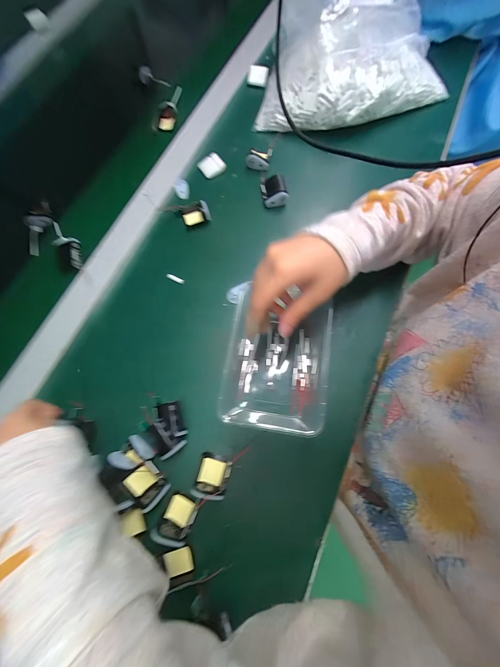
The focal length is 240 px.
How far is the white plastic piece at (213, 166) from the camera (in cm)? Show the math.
Edge pixels: (202, 174), (221, 158)
Physical size ≈ 4.2 cm
Size in the image = sqrt((221 - 202)^2 + (174 - 158)^2) = 25 px
Distance = focal length * physical size / size in the image = 240 * 4.2 / 25 = 40.3 cm
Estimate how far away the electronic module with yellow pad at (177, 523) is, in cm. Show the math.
Edge pixels: (190, 498), (162, 546)
Physical size ≈ 6.1 cm
Size in the image = sqrt((190 - 162)^2 + (546 - 498)^2) = 56 px
Distance = focal length * physical size / size in the image = 240 * 6.1 / 56 = 26.1 cm
